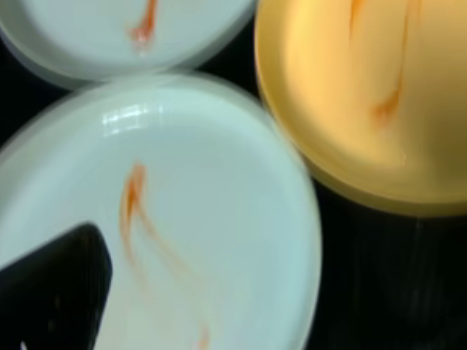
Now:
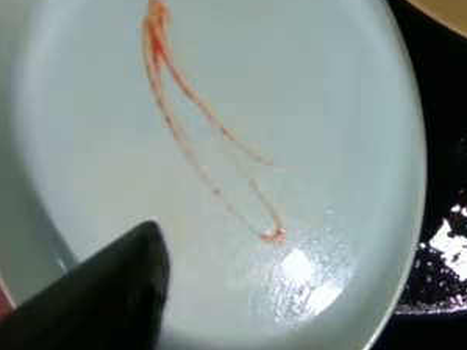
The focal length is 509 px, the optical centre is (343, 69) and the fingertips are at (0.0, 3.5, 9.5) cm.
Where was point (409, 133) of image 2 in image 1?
[308, 266]
